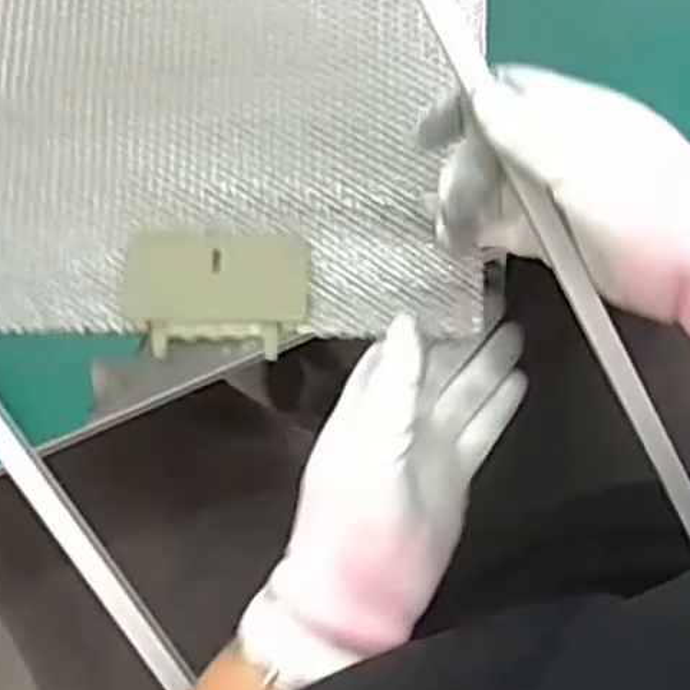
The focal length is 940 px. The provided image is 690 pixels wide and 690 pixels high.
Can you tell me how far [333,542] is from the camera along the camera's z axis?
39.4cm

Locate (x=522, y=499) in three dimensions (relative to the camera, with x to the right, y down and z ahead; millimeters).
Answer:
(104, 90, 540)

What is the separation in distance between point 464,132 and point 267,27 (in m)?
0.136

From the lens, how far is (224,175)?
18.21 inches

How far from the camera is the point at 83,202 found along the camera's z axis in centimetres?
46.6

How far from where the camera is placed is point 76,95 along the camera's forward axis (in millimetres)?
470

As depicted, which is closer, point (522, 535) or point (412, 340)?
point (412, 340)

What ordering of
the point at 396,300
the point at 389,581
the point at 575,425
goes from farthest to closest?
the point at 575,425 > the point at 396,300 > the point at 389,581

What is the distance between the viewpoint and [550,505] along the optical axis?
534 millimetres

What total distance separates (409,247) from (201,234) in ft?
0.325

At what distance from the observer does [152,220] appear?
1.520 ft

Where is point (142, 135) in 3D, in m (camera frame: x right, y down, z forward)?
(-0.096, -0.101, 0.468)

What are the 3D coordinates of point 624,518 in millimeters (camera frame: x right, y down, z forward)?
(157, 97, 513)

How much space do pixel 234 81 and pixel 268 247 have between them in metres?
0.086

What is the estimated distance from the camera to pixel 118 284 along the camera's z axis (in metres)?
0.463

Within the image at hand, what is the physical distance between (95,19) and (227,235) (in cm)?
12.7

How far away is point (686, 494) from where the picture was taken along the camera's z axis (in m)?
0.418

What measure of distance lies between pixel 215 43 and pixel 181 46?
0.055ft

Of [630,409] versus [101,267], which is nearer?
[630,409]

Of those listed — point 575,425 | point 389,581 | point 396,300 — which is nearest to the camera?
point 389,581

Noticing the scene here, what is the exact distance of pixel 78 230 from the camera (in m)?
0.467

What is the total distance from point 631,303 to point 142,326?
22.6 cm

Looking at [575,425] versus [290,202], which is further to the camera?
[575,425]
